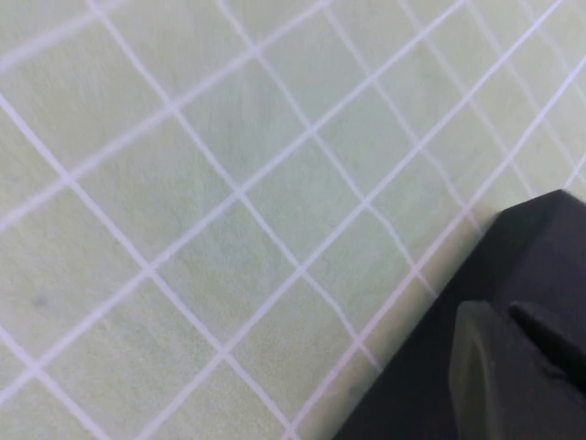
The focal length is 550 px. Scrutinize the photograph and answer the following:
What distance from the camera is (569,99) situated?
0.338 metres

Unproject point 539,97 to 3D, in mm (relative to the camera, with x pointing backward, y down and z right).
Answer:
(-324, -76, 145)

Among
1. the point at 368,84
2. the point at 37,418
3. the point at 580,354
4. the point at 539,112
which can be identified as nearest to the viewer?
the point at 580,354

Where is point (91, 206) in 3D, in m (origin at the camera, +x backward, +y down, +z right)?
(-0.189, -0.007, -0.067)

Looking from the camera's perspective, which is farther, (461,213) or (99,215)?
(461,213)

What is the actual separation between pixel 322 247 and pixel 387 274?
35mm

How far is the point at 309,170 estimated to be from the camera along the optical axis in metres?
0.235

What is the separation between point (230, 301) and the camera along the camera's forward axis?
207 mm

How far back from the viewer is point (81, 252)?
185 mm

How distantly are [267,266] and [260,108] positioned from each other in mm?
65

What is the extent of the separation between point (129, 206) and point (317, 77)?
0.342 feet

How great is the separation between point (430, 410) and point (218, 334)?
0.266 feet

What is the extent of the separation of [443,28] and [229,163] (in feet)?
0.501

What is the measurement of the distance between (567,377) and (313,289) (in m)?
0.141

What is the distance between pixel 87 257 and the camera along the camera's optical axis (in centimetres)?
18.6

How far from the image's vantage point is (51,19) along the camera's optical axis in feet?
0.631

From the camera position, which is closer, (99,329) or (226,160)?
(99,329)

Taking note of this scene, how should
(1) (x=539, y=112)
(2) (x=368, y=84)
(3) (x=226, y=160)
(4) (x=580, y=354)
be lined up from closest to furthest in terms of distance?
(4) (x=580, y=354)
(3) (x=226, y=160)
(2) (x=368, y=84)
(1) (x=539, y=112)

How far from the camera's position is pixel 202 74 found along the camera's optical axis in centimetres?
21.7

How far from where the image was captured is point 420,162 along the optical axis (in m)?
0.267

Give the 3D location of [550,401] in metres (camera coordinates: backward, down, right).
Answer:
(-0.080, 0.025, 0.037)

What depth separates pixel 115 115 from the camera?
198 mm

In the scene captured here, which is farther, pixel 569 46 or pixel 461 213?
pixel 569 46
